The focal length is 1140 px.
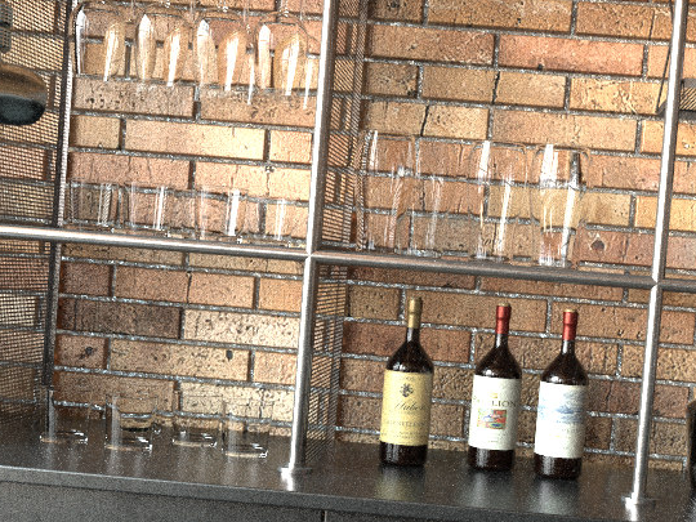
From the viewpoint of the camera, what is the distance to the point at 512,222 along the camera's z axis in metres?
1.93

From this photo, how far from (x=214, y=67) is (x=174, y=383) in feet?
2.20

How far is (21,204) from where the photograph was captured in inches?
85.0

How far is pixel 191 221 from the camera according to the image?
2113 mm

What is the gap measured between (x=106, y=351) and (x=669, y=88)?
3.94 feet

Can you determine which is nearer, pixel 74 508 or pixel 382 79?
pixel 74 508

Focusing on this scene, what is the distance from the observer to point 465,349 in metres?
2.21

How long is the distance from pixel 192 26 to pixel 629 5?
2.68 feet

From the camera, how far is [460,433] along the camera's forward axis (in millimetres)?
2202

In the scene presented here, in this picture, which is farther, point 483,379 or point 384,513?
point 483,379

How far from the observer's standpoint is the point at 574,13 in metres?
2.20

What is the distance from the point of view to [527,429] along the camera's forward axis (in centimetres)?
219

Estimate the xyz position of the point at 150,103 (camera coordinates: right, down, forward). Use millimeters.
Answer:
(-381, -304, 2293)

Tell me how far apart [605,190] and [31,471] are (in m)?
1.15

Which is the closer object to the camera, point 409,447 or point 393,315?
point 409,447

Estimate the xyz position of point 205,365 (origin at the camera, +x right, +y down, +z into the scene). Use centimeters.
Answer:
(-28, 21, 228)

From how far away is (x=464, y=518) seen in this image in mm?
1683

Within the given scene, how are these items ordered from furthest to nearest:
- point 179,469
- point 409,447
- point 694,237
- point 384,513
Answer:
point 694,237 → point 409,447 → point 179,469 → point 384,513

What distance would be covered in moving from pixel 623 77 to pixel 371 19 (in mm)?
500

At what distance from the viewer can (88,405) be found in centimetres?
203

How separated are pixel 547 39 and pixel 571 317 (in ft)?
1.86

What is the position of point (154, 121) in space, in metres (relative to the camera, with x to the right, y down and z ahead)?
(-0.37, -0.27, 2.30)

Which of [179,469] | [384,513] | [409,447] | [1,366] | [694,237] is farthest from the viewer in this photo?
[1,366]
